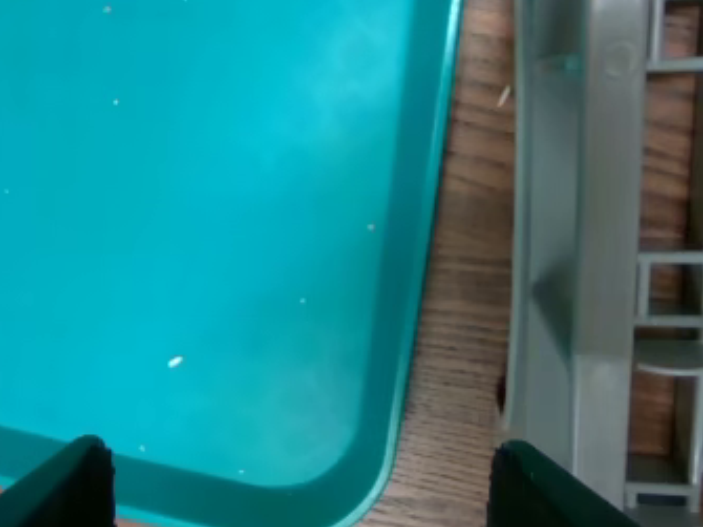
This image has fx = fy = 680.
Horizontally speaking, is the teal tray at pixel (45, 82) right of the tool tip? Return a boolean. false
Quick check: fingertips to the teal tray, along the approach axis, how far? about 6.4 inches
